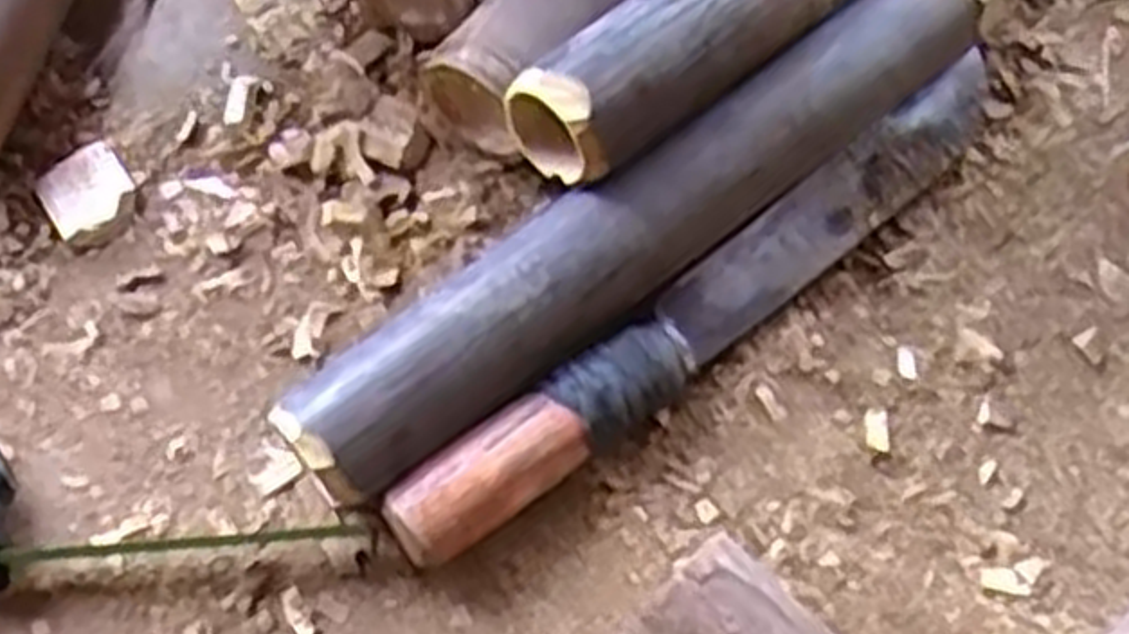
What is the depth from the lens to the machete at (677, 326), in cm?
57.7
